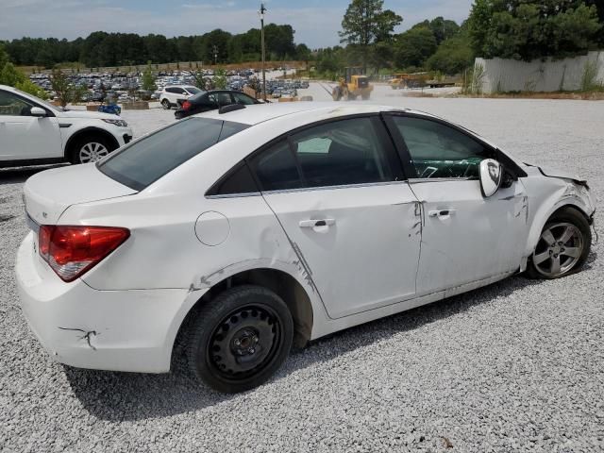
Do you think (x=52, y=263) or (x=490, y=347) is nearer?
(x=52, y=263)

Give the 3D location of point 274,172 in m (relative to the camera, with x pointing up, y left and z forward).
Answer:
(0.29, 0.15, 2.60)

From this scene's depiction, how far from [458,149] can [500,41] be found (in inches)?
1550

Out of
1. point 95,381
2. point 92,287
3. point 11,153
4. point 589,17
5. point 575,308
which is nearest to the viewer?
point 92,287

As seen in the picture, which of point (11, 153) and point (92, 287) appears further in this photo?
point (11, 153)

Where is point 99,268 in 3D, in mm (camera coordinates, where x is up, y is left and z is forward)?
(-183, 882, 2127)

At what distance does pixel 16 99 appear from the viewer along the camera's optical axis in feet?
25.6

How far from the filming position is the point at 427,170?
3.15 meters

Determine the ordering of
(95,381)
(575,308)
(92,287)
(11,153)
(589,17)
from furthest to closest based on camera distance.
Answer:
1. (589,17)
2. (11,153)
3. (575,308)
4. (95,381)
5. (92,287)

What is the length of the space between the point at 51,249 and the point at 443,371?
2.14m

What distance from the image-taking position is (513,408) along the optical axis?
2447mm

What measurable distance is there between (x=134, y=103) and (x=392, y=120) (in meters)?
29.3

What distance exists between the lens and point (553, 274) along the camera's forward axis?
12.9 ft

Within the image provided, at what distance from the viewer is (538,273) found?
12.7 feet

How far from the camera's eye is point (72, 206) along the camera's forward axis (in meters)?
2.22

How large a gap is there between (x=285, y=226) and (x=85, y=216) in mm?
936

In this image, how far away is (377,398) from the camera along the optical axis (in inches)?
100

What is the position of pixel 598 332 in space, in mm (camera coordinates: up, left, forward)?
(-685, -1914, 3146)

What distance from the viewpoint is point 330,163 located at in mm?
2826

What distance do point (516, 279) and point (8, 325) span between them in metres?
3.84

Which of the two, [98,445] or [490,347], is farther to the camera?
[490,347]

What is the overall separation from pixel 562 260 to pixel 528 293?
0.53 metres

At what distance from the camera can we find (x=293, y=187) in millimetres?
2617
